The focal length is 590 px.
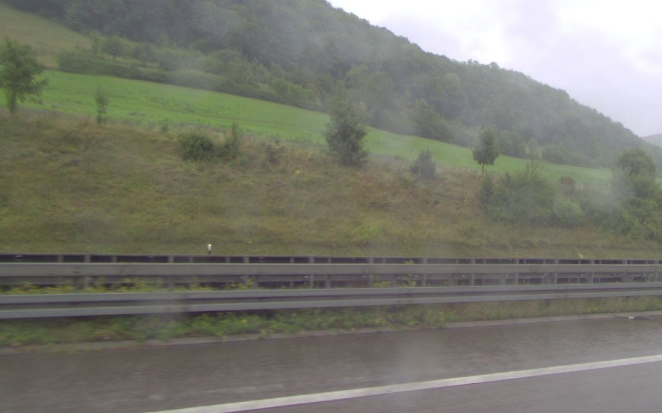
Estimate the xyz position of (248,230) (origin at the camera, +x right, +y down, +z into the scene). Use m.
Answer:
(-4.49, 1.32, 33.86)

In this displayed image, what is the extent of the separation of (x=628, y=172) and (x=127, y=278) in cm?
5627

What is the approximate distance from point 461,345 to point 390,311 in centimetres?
174

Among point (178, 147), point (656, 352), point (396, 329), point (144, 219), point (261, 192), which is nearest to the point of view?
point (656, 352)

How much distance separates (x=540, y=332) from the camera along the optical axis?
12.2 meters

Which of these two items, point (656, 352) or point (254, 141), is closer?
point (656, 352)

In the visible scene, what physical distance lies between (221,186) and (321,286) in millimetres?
28673

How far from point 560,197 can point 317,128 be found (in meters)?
20.1

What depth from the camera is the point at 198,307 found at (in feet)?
32.0

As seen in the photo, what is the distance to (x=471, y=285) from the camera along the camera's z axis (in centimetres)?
1139

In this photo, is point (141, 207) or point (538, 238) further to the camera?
point (538, 238)

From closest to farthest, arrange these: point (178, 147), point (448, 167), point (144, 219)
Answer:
point (144, 219) < point (178, 147) < point (448, 167)

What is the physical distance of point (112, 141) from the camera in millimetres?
40489

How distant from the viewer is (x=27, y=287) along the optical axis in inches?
365

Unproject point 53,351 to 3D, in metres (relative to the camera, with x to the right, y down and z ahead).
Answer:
(-3.80, 1.95, 8.65)

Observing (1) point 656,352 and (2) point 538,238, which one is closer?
(1) point 656,352

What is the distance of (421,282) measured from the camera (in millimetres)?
13299

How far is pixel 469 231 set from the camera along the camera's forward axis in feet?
131

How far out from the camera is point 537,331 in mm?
12329

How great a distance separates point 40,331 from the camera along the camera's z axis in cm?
880

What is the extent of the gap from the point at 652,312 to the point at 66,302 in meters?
12.8

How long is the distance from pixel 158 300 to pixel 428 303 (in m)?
4.92

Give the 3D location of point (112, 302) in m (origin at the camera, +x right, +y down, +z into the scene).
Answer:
(-3.15, 1.36, 9.01)
